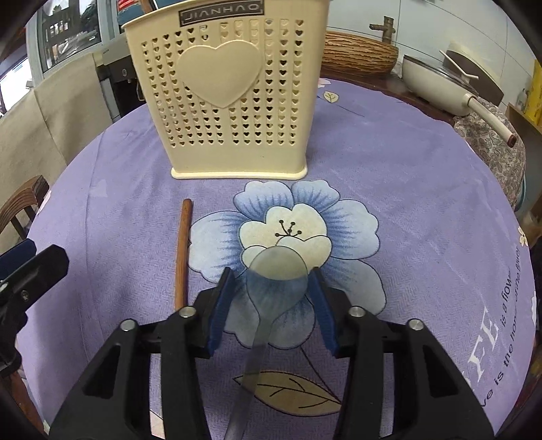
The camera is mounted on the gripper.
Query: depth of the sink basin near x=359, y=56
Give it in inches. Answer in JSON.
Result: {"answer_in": 17.0}
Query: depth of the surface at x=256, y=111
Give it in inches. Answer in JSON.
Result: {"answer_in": 5.3}
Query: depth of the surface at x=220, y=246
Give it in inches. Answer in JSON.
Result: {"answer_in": 5.5}
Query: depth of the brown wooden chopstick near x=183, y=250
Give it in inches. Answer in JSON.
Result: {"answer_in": 5.3}
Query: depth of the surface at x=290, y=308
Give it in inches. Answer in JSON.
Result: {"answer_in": 4.5}
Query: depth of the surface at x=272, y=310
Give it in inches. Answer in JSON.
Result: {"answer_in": 4.5}
